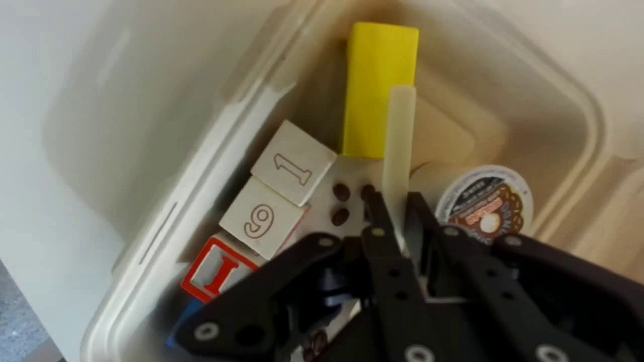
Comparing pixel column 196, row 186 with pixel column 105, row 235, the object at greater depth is pixel column 105, row 235.
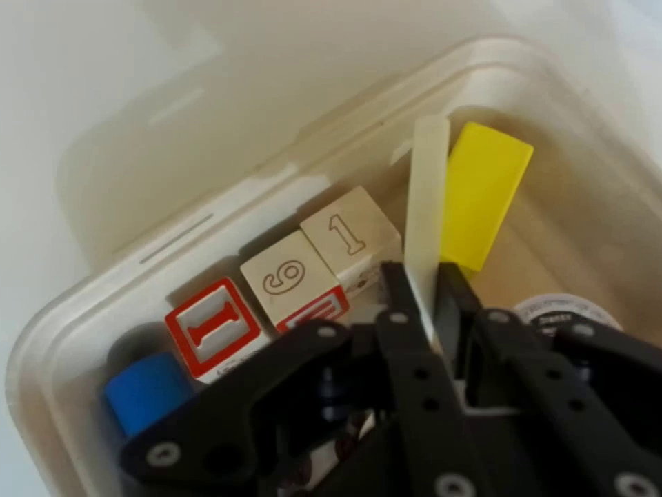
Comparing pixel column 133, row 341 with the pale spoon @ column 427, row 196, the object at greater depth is pixel column 133, row 341.
